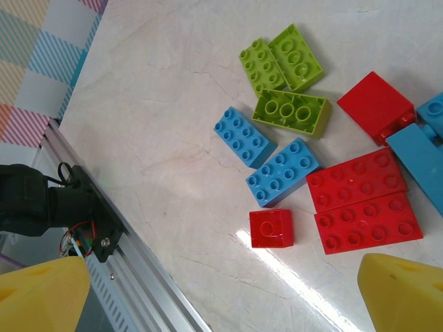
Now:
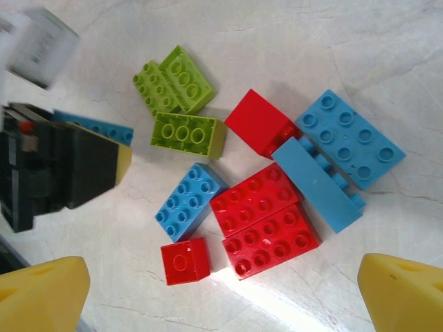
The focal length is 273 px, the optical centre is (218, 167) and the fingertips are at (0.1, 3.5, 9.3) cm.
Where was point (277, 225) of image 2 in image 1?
[379, 209]
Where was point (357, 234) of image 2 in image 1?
out of view
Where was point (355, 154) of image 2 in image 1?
out of view
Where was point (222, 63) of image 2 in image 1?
[337, 45]
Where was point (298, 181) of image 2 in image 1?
[413, 169]
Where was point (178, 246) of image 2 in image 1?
[267, 213]
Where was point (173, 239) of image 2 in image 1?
[260, 204]
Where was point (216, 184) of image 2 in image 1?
[315, 161]
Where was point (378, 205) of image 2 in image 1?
out of view
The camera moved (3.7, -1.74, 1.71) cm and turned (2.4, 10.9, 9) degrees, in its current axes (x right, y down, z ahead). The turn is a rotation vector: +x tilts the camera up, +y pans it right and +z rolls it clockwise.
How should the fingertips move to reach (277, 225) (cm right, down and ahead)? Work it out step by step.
In image 1: (379, 209)
Lens distortion: small
With the camera's turn undone = (379, 209) rotated by (-2.4, -10.9, -9) degrees = (321, 197)
Disparity in x = 321 - 277 = 44 px
Pixels from centre = 321 - 218 = 103 px
Depth = (focal length · move right - pixels from centre · move ahead) / disparity = (273 · 3.7 - 103 · 1.71) / 44 = (1010.1 - 176.13) / 44 = 833.97 / 44 = 19.0 cm
Right of the camera = (x - centre x) · depth / focal length = (277 - 218) · 19.0 / 273 = 4.1 cm
Down from the camera = (y - centre y) · depth / focal length = (225 - 167) · 19.0 / 273 = 4.0 cm
Offset = (right, down, depth) - fingertips = (4.1, 4.0, 19.0) - (0.1, 3.5, 9.3) = (4.0, 0.5, 9.7) cm
Would the fingertips close on that exact spot? no
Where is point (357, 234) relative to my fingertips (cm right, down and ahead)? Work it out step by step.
In image 1: out of view, so can't triangulate
Depth by eye ≈ 18.0 cm
Right of the camera ≈ 9.3 cm
Down from the camera ≈ 4.5 cm
Offset = (right, down, depth) - fingertips = (9.3, 4.5, 18.0) - (0.1, 3.5, 9.3) = (9.2, 1.0, 8.7) cm
Would the fingertips close on that exact spot? no
